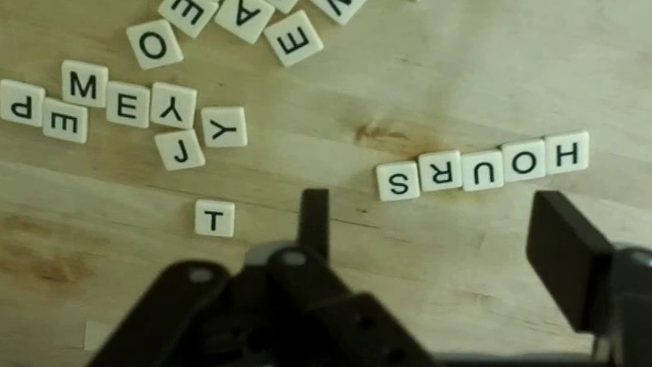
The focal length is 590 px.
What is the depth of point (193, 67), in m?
0.250
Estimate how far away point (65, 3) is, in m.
0.239
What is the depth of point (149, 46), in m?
0.243
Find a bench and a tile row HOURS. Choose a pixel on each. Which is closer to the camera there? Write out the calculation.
Bench: at (622, 48), depth ≈ 24.1 cm
Tile row HOURS: at (482, 170), depth ≈ 26.5 cm
Depths: 24.1 < 26.5
Answer: bench
